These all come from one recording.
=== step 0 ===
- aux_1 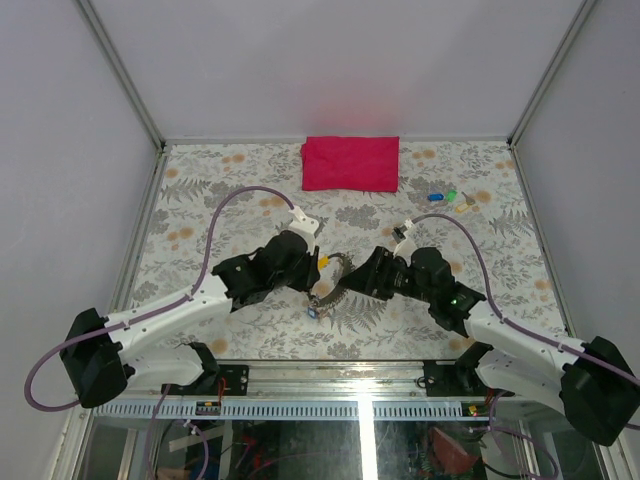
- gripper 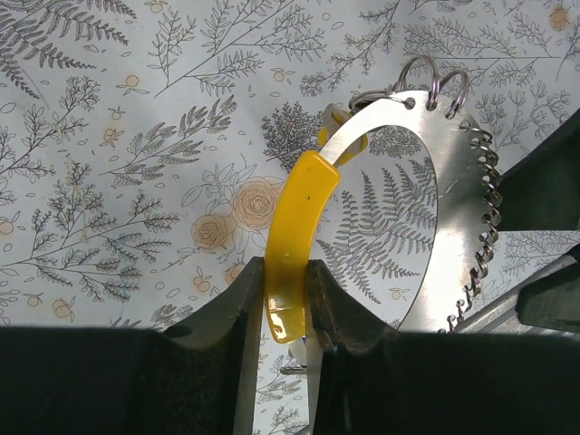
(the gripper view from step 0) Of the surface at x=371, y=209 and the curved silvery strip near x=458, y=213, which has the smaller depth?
The curved silvery strip near x=458, y=213
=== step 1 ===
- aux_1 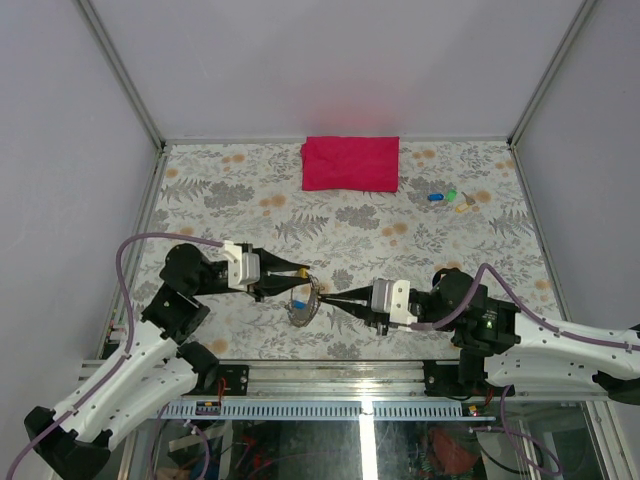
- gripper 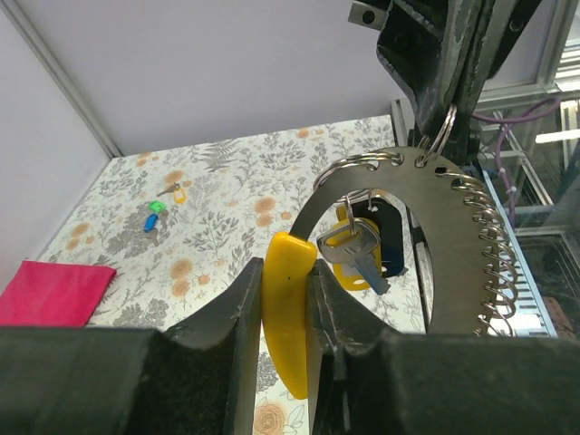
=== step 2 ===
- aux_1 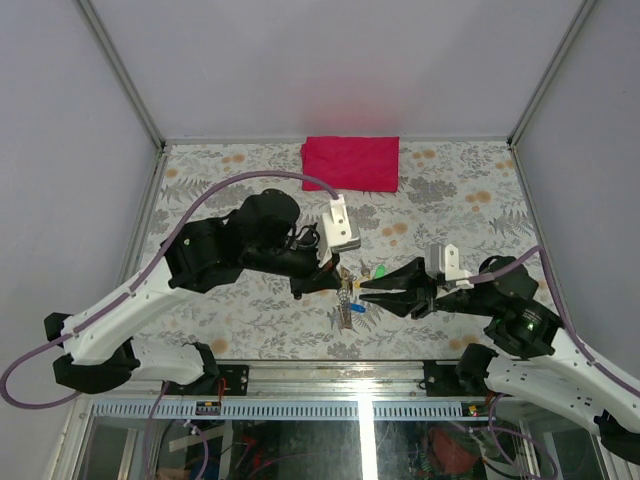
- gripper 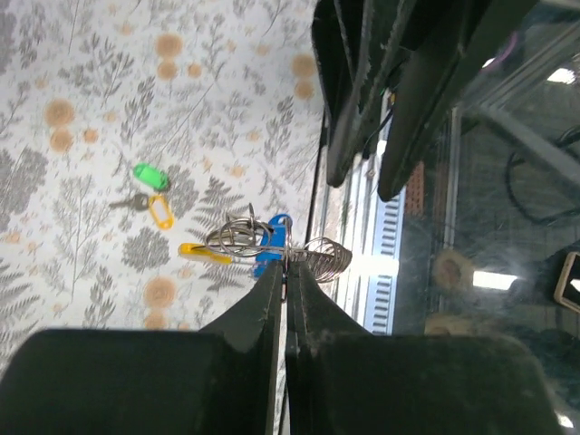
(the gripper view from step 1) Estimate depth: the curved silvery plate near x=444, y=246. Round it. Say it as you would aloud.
Thirteen centimetres
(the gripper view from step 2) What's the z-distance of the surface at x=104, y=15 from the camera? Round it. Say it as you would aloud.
Fifty-two centimetres
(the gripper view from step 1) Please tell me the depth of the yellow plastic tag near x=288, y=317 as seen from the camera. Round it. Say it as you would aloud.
Thirteen centimetres
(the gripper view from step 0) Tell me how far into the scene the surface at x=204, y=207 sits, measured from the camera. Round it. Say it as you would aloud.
Twenty-seven centimetres
